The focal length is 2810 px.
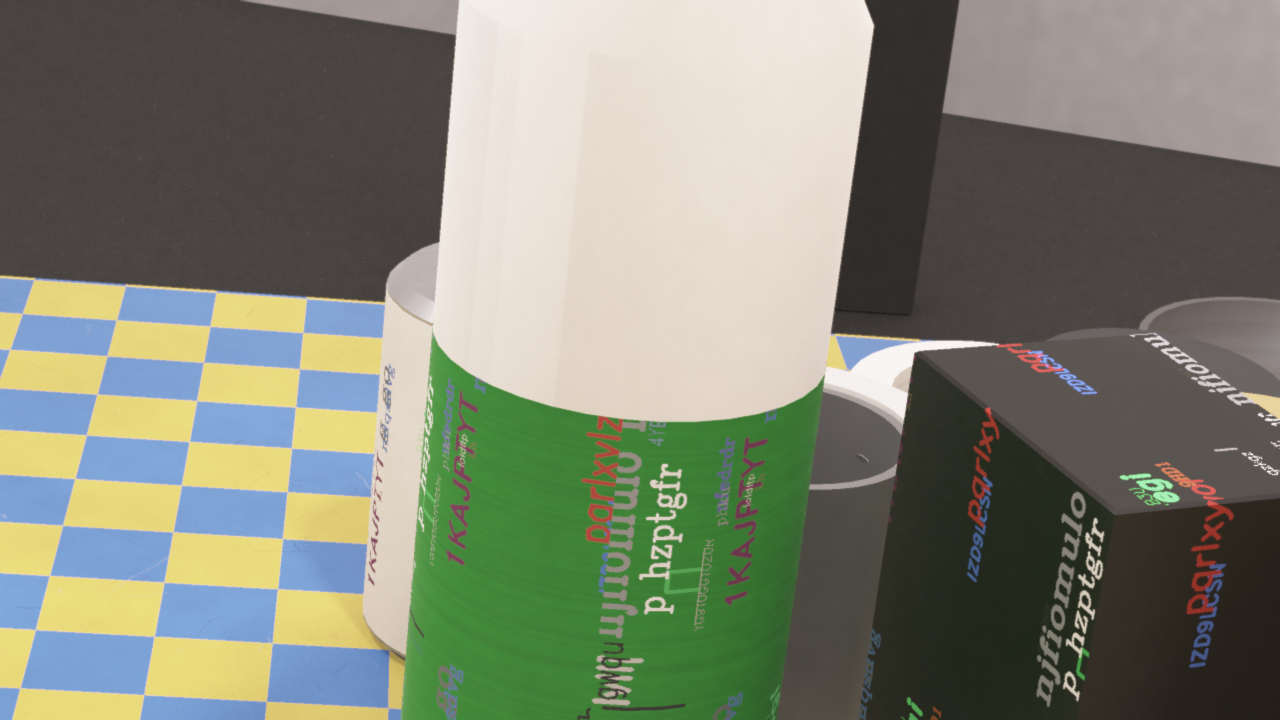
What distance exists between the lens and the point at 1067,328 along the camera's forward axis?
354.3 centimetres

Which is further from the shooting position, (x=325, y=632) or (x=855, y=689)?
(x=325, y=632)

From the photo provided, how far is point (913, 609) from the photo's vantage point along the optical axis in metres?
0.648

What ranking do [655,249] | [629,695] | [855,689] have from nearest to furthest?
[655,249]
[629,695]
[855,689]

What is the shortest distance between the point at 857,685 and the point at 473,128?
9.01 inches

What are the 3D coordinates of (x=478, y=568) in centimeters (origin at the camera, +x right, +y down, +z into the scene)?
(-3.5, 4.5, 61.1)

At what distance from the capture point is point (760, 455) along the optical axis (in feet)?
1.972

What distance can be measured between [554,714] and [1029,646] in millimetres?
104

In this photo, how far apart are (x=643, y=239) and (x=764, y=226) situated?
2.6 centimetres

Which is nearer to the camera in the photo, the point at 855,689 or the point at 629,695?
the point at 629,695

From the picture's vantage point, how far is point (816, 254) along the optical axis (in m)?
0.592

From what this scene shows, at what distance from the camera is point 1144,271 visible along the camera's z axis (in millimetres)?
3771

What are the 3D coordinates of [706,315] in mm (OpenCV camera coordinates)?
(14, -9, 579)

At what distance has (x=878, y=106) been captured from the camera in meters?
3.410

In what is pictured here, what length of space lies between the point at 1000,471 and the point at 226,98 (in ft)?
11.570

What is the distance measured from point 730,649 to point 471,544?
62 mm

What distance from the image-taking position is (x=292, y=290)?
11.120 ft

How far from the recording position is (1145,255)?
12.570 feet

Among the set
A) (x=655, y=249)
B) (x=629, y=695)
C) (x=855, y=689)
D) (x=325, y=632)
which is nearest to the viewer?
(x=655, y=249)

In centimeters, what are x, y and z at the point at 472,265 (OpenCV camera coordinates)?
(-3.5, -2.0, 59.2)

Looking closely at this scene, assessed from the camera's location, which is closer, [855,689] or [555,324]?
[555,324]

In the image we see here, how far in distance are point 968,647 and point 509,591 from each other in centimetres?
10.4

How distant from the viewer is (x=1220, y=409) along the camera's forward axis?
2.050ft
